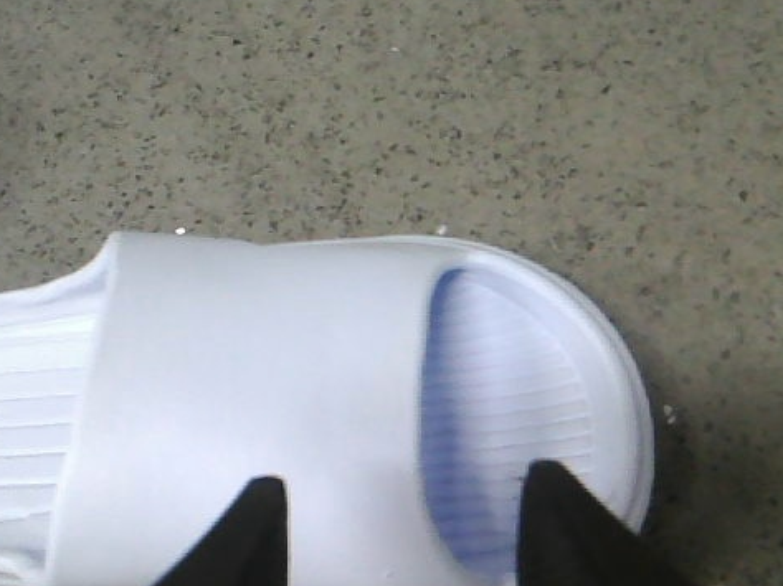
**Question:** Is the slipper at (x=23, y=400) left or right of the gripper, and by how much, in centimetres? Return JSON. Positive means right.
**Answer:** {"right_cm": -10.4}

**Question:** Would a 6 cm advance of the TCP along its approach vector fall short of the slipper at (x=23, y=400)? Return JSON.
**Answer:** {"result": true}

